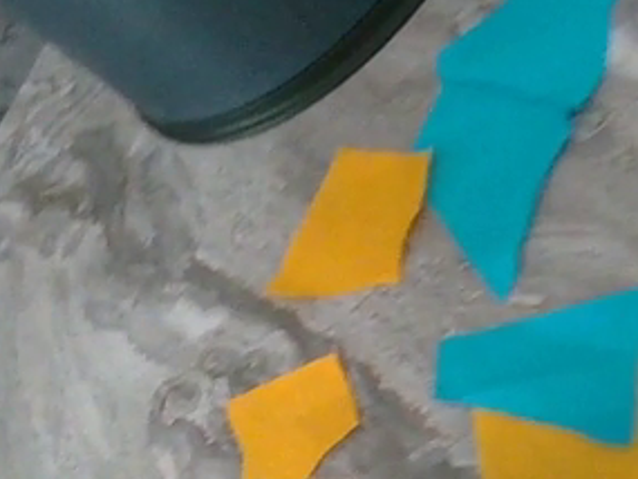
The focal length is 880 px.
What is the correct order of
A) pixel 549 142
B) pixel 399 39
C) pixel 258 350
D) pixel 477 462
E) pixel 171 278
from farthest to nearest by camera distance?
1. pixel 171 278
2. pixel 399 39
3. pixel 258 350
4. pixel 549 142
5. pixel 477 462

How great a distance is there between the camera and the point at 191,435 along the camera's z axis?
1.112ft

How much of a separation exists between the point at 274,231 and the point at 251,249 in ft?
0.041

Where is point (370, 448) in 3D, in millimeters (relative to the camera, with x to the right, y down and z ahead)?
(17, 69, 284)

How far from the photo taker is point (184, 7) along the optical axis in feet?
1.151

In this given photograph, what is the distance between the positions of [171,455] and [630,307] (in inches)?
7.28

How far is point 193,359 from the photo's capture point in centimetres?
36.0

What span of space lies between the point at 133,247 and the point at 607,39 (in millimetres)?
237

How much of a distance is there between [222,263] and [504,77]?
13.9 centimetres

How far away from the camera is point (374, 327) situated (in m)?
0.306

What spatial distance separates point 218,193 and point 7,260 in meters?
0.171

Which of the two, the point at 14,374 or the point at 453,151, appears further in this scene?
the point at 14,374

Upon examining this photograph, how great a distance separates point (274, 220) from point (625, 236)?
152mm

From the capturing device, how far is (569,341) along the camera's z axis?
0.842 feet

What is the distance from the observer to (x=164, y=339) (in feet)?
1.239

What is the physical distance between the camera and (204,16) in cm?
35.5

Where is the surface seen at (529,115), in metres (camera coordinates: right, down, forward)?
(0.072, -0.042, 0.304)

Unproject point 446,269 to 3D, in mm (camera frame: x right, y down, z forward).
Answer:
(43, 10, 298)

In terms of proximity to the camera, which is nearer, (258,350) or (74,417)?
(258,350)

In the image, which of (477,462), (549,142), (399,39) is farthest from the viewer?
(399,39)

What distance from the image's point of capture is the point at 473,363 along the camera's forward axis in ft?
0.897

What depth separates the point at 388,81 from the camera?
1.187 ft

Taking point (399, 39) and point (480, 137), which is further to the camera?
point (399, 39)
